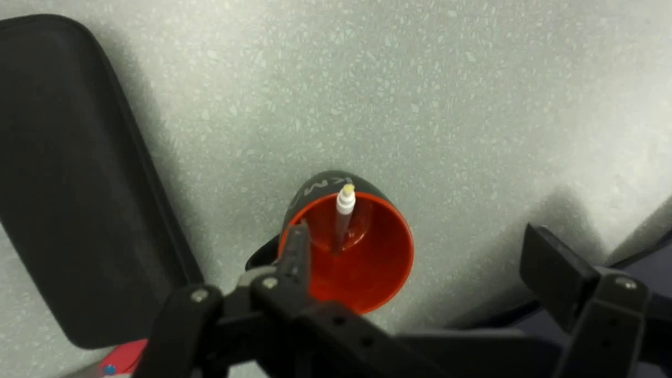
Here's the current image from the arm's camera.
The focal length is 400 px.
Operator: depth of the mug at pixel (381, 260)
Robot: 30.2 cm.
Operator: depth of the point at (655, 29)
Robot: 32.3 cm.
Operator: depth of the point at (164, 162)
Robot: 31.9 cm.
